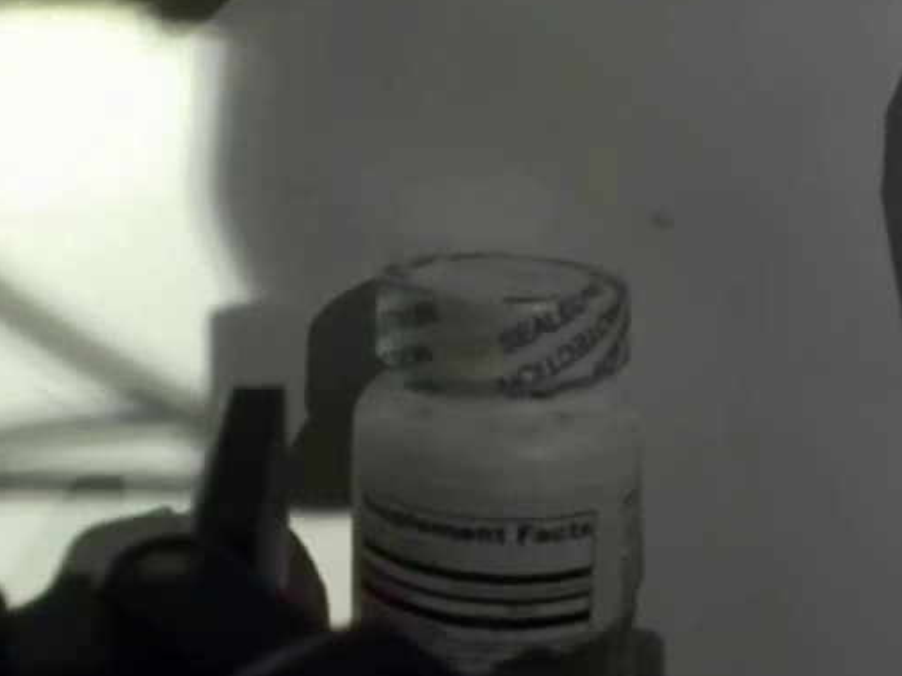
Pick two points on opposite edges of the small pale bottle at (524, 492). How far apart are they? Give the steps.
Actual size ≈ 4.3 cm
Edges: (351, 492), (641, 492)
Apparent size = 641 - 351 = 290 px
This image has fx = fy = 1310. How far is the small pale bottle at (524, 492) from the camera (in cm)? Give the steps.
Depth = focal length · actual size / apparent size = 1310 · 4.3 / 290 = 19.4 cm
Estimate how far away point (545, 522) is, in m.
0.186
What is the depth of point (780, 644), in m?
0.250
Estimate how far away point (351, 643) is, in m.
0.097
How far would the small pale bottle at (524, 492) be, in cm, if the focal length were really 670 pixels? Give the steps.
Depth = focal length · actual size / apparent size = 670 · 4.3 / 290 = 9.9 cm
